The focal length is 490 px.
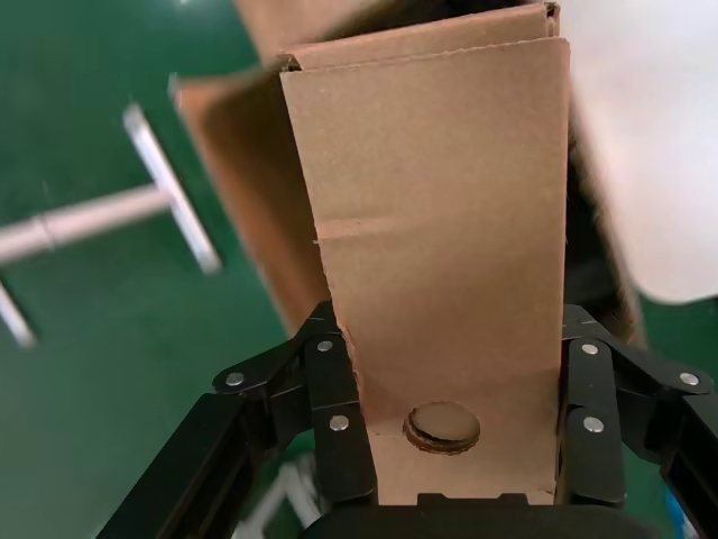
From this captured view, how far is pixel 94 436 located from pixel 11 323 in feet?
1.722

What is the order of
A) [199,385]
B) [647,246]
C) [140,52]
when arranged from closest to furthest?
1. [647,246]
2. [140,52]
3. [199,385]

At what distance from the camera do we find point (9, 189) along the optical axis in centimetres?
151.0

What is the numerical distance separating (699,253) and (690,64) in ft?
0.643

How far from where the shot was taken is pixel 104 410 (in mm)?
1904

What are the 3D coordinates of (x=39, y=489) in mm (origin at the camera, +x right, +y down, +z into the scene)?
(-1306, 906, 2121)

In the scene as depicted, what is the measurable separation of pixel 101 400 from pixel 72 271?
543mm

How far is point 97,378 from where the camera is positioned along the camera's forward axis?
183.3 centimetres

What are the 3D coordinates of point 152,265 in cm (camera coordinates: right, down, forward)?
(-61.2, -1.1, 152.0)

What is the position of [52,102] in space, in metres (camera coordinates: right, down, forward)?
(-0.769, -0.421, 1.309)

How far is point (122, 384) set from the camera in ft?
5.943

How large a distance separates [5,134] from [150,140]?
0.462 metres

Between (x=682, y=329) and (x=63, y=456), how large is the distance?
7.489ft

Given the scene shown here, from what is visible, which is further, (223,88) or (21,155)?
(21,155)

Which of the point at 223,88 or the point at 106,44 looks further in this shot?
the point at 106,44

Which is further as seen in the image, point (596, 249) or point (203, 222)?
point (203, 222)

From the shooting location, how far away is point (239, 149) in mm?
412

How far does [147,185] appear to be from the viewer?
1.322m

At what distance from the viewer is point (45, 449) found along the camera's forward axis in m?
2.067

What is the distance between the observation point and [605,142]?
0.483 m

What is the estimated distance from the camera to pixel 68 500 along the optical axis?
2.168 meters

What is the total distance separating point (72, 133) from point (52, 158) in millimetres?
125

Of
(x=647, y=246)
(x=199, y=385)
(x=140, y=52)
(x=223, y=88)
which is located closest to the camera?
(x=223, y=88)
